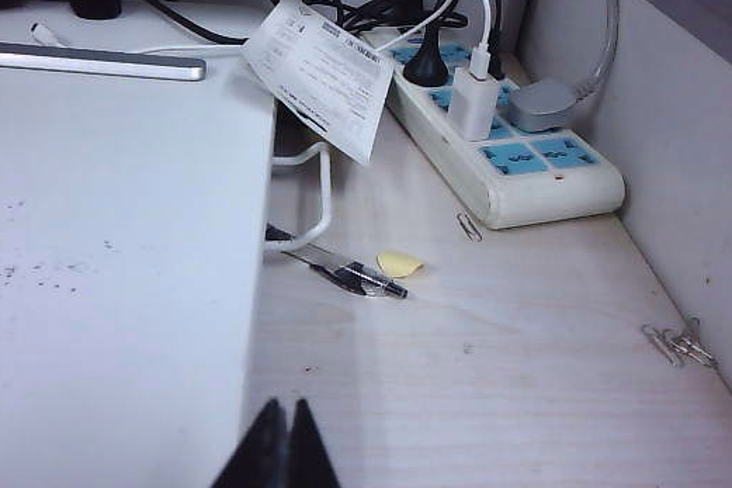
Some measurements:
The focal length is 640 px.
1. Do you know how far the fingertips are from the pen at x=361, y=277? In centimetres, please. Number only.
26.5
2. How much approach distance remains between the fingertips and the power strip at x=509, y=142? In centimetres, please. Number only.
31.5
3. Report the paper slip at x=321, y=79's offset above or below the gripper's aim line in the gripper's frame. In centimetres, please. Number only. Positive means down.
10.0
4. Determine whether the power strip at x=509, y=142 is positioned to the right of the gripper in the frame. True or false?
true
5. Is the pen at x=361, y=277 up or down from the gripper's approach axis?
down
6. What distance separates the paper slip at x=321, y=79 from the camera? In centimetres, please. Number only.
43.9
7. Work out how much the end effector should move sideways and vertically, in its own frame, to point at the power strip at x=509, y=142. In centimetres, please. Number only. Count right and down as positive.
[11.2, 13.4]
